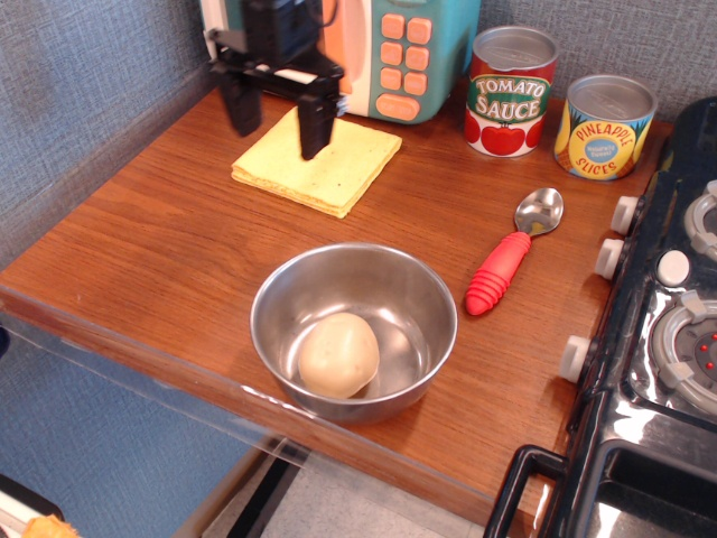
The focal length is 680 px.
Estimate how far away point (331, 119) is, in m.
0.444
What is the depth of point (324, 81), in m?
0.415
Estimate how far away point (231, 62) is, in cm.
43.9
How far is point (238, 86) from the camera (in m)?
0.444
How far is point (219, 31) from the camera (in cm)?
44.0
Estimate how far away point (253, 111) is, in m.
0.469
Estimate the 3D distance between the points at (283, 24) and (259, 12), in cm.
1.5
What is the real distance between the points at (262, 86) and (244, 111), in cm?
2.9
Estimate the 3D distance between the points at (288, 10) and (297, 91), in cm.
4.9
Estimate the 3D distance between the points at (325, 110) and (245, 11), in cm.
7.3
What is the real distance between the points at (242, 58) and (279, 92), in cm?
3.7
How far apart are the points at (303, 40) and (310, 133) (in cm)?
5.6
